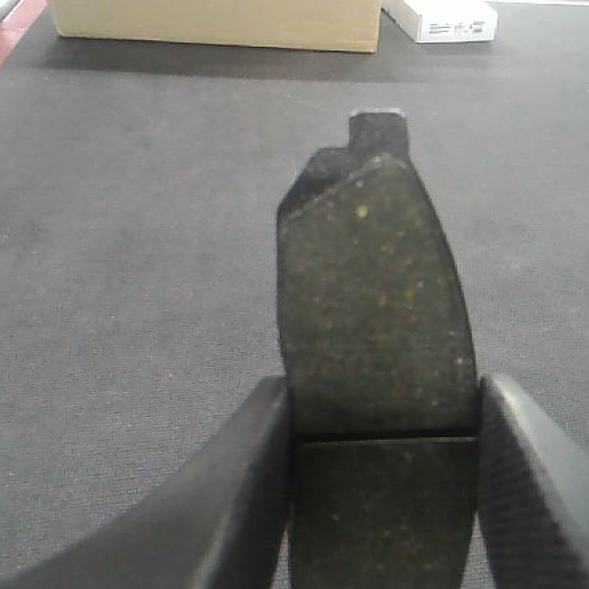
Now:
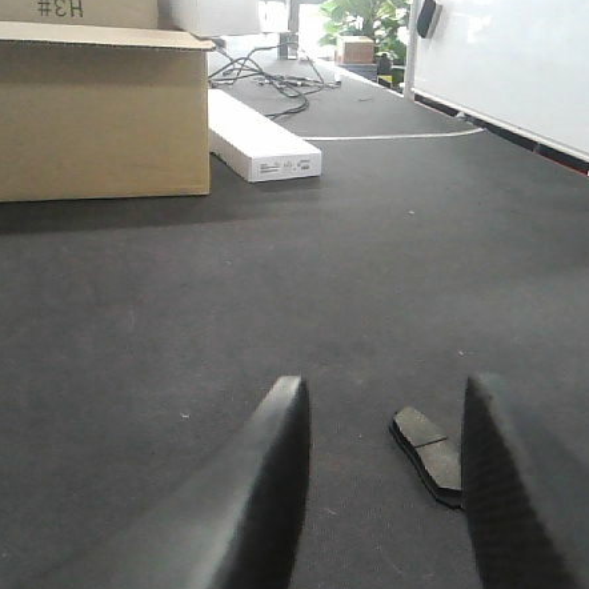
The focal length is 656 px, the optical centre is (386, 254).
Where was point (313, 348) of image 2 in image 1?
[470, 225]
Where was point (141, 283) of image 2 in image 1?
[305, 137]
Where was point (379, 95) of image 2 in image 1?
out of view
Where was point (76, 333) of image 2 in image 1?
[242, 179]
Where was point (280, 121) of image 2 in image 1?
out of view
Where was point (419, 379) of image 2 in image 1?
[581, 273]
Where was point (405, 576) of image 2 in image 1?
hidden
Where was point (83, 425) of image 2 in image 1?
[244, 268]
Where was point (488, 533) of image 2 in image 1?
on the gripper
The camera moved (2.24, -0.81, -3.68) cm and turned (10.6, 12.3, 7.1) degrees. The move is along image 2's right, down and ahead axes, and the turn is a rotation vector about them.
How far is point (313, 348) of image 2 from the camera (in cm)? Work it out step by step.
Match in image 1: (470, 225)
Lens distortion: small
Corrected for the turn = (470, 225) rotated by (-10.6, -12.3, -7.1) degrees = (332, 346)
Parallax in x = 332 − 313 = 19 px
Pixels from centre = 332 − 386 = -54 px
Depth = (focal length × move right − pixels from centre × move ahead) / parallax = (656 × 2.24 − (-54) × (-3.68)) / 19 = (1469.44 − 198.72) / 19 = 1270.72 / 19 = 66.9 cm
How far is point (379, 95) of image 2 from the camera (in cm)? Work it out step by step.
Match in image 1: out of view, so can't triangulate
Estimated depth ≈ 204.5 cm
